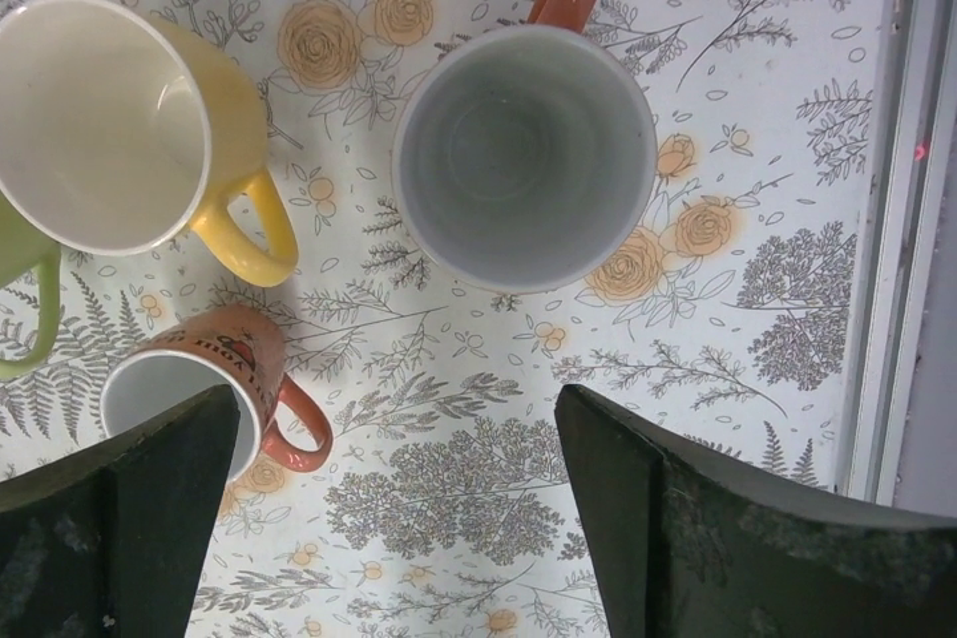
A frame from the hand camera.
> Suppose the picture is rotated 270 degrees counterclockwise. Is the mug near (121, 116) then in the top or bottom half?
top
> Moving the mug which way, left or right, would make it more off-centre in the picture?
left
